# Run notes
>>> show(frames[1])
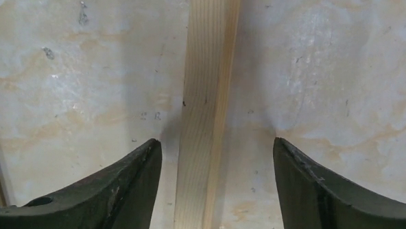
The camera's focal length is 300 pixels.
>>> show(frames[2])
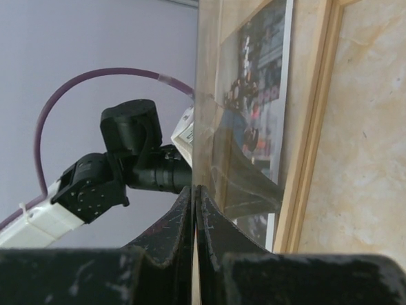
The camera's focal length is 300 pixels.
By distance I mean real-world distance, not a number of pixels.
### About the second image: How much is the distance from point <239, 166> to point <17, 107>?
64.6 cm

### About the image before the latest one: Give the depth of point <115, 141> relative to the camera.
15.8 cm

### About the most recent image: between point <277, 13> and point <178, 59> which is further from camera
point <178, 59>

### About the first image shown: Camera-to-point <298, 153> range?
11.8 cm

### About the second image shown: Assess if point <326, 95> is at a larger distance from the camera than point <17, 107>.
no

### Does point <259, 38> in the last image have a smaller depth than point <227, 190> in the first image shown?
no

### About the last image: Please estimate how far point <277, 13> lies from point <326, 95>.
18.5 cm

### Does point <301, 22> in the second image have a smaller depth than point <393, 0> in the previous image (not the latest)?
no

